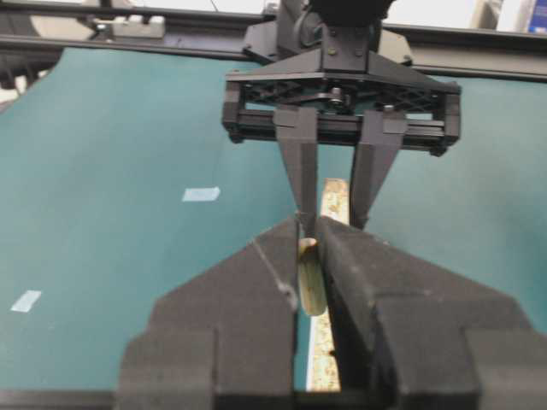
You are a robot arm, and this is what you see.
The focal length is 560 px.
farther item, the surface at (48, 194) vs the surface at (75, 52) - The surface at (75, 52)
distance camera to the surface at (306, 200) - 32.9 cm
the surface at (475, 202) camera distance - 40.6 cm
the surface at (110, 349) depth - 29.0 cm
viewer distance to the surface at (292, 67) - 33.2 cm
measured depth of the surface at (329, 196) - 32.7 cm
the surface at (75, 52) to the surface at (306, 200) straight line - 58.6 cm
